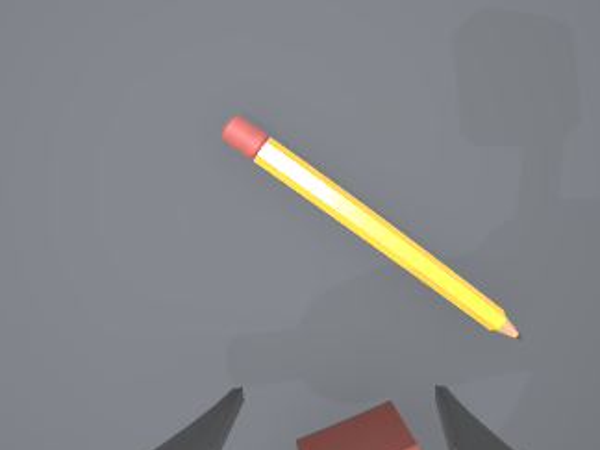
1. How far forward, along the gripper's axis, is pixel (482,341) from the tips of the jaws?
1.2 inches
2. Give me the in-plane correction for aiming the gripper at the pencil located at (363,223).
right by 0.3 inches, up by 2.0 inches
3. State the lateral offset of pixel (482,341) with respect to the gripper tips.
right by 2.0 inches
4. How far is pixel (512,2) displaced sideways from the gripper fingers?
right by 2.4 inches
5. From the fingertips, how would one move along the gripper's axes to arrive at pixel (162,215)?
left by 2.1 inches, up by 2.1 inches, forward by 0.3 inches
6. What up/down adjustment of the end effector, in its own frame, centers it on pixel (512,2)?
up by 5.1 inches
